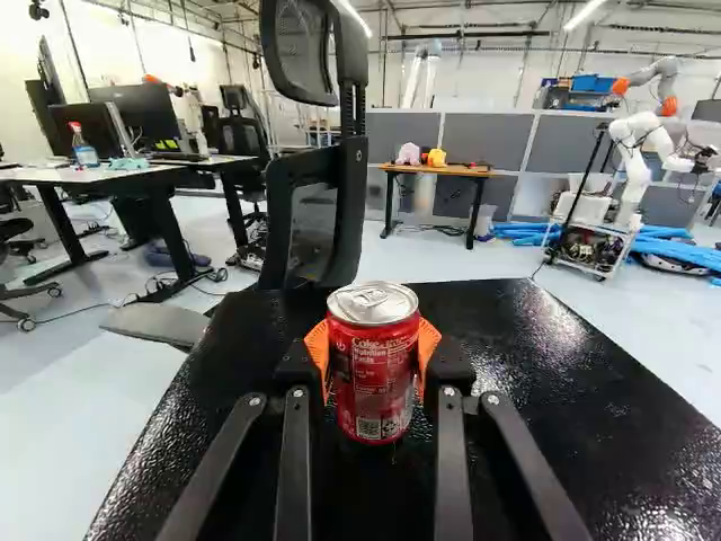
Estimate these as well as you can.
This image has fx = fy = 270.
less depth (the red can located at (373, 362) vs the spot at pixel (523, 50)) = red can located at (373, 362)
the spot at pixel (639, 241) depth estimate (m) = 2.40
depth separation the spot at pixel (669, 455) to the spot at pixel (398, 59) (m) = 5.91
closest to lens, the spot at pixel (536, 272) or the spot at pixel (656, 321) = spot at pixel (656, 321)
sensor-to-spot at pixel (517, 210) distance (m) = 2.90
